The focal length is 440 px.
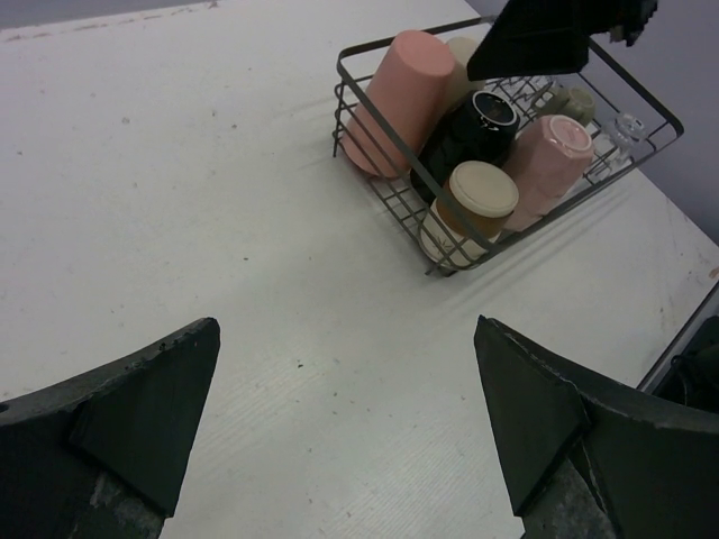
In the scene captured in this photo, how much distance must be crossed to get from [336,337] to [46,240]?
10.20 inches

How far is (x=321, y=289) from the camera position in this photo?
0.420m

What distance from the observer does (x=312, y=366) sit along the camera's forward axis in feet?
1.256

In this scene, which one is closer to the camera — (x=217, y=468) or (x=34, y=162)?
(x=217, y=468)

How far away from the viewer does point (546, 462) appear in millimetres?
100

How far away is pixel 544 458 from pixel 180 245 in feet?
1.214

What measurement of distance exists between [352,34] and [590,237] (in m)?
0.435

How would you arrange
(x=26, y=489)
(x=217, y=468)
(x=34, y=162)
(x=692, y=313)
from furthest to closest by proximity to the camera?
(x=692, y=313)
(x=34, y=162)
(x=217, y=468)
(x=26, y=489)

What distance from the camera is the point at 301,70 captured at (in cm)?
55.6

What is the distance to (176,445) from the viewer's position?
0.400ft

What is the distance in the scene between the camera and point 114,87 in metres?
0.458

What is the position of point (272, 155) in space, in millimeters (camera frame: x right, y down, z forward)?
(-103, -128, 477)

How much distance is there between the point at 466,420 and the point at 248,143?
14.25 inches

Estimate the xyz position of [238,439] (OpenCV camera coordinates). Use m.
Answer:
(-0.099, 0.129, 0.338)

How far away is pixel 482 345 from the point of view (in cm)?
14.8

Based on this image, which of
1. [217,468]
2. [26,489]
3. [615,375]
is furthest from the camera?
[615,375]

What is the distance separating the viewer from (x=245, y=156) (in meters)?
0.466

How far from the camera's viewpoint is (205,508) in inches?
12.24

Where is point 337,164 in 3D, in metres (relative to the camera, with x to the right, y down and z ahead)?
(-0.033, -0.124, 0.499)

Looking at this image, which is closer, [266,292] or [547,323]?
[266,292]

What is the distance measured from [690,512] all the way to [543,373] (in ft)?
0.146

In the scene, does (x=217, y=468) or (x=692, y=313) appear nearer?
(x=217, y=468)

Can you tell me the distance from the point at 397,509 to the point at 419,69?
0.368 m
